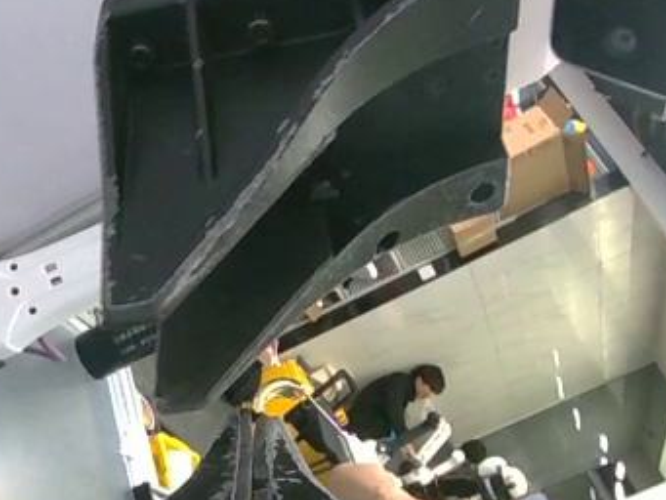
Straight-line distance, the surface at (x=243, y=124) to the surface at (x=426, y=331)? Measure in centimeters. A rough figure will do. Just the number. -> 474
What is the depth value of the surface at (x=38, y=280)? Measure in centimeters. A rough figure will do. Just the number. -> 53
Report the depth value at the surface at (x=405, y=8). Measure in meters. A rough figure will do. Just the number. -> 0.18
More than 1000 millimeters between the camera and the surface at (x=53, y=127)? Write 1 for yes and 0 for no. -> 0
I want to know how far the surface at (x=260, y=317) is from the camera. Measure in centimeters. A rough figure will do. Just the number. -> 19
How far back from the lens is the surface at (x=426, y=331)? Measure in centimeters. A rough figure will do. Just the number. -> 485
